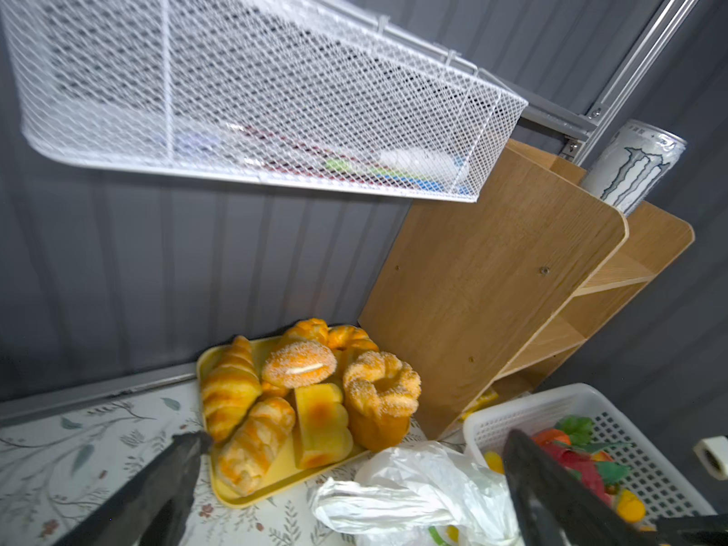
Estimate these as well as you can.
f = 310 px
1. How much more forward travel do the fingers need to be level with the bread tray seen at (243, 499)?
Approximately 154 mm
2. to point at the bread tray seen at (243, 499) how must the gripper move in left right and up down
Left by 125 mm, then down by 303 mm
